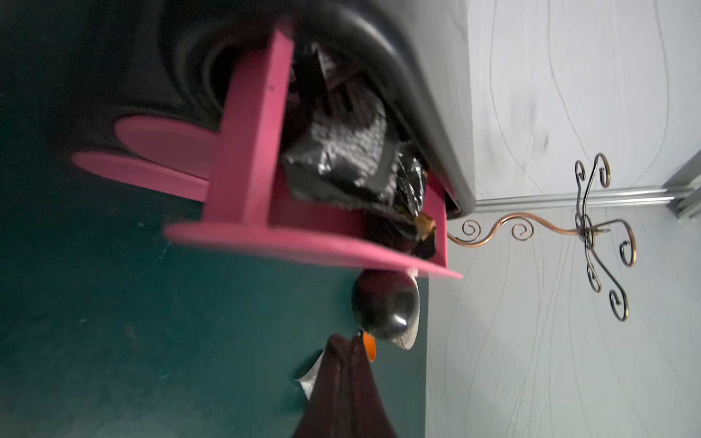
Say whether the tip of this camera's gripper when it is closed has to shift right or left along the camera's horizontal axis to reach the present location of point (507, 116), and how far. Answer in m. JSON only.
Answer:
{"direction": "right", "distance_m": 0.315}

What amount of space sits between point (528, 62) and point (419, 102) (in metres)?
0.457

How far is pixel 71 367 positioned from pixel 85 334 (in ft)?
0.048

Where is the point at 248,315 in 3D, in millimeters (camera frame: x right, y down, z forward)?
(-88, 84, 216)

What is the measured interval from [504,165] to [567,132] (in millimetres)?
138

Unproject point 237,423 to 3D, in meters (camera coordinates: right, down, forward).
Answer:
(-0.091, 0.163, 0.202)

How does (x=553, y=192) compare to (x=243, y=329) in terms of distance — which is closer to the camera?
(x=243, y=329)

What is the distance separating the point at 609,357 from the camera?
0.557 metres

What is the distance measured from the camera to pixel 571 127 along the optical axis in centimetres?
48.2

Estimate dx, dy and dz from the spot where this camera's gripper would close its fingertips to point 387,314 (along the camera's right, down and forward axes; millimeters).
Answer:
(15, -13, 2)

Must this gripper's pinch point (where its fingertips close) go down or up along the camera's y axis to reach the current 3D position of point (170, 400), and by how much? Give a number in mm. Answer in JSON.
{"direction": "down", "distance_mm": 67}

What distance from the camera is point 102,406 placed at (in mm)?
136

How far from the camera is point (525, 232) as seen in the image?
70.7 cm

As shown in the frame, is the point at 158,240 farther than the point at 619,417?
No

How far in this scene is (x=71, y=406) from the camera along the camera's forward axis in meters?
0.127

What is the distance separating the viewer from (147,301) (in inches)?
6.15

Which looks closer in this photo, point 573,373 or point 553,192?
point 573,373

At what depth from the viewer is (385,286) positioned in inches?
3.95

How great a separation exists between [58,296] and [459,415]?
80.7cm

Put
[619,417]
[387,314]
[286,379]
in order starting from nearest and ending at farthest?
1. [387,314]
2. [286,379]
3. [619,417]

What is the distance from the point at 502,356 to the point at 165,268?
77.3 cm

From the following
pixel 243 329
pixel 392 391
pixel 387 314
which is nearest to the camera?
pixel 387 314

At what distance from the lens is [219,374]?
0.191m

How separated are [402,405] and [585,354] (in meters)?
0.454

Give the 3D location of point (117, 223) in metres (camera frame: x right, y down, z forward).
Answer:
(-0.137, 0.006, 0.146)

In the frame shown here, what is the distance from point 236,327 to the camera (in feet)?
0.674

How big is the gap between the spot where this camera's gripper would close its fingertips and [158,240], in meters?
0.147
